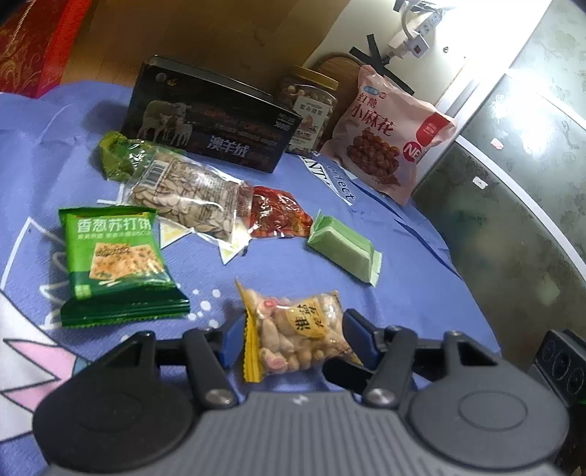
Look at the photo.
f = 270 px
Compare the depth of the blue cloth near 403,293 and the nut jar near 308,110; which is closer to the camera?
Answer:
The blue cloth.
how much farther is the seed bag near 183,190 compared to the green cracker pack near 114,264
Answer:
About 8.6 centimeters.
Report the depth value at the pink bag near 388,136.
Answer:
About 48.3 centimeters.
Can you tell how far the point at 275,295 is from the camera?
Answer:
About 19.1 centimeters.
